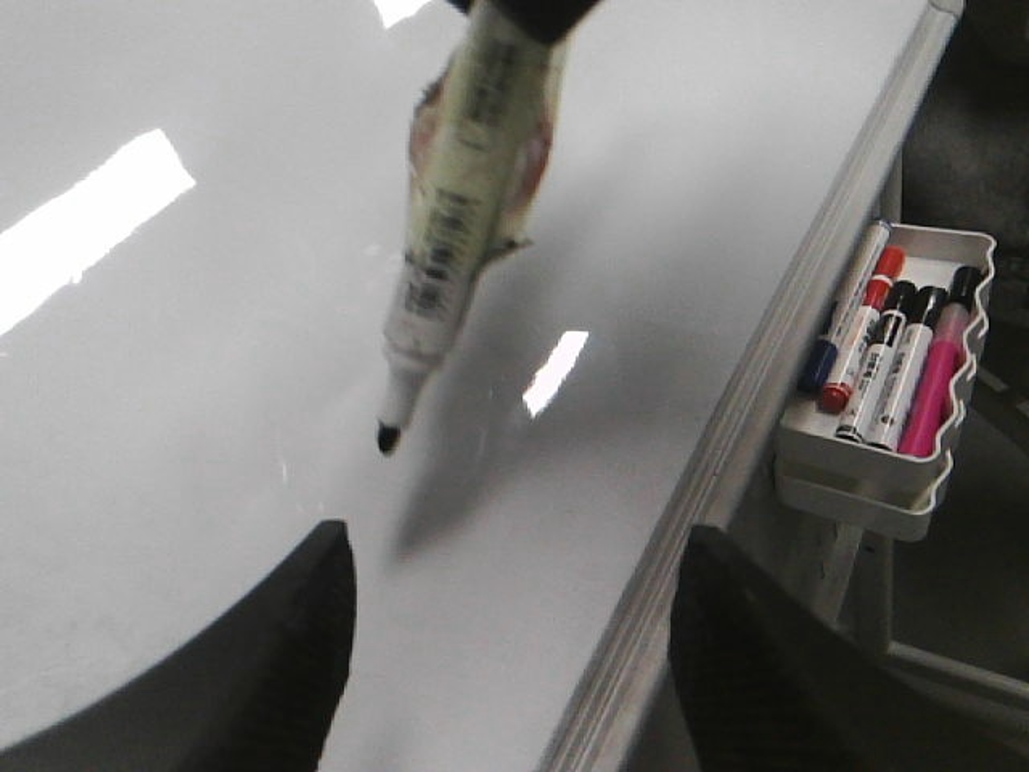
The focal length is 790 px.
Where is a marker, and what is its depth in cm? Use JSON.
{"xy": [465, 208], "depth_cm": 15.8}
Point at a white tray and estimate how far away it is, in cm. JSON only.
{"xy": [944, 449], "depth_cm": 42.3}
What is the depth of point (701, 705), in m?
0.099
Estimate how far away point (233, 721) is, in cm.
6.6
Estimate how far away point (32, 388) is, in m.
0.192
